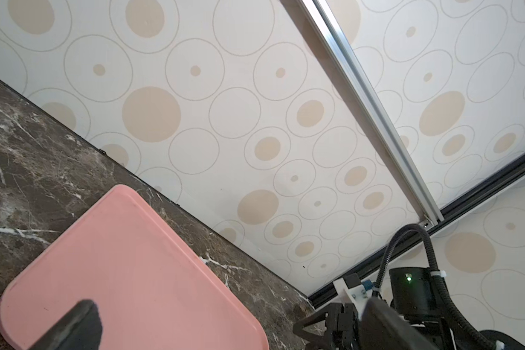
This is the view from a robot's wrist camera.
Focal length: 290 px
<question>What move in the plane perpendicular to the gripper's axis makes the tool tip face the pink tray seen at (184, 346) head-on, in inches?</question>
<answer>left: 2.1 and down: 11.6</answer>
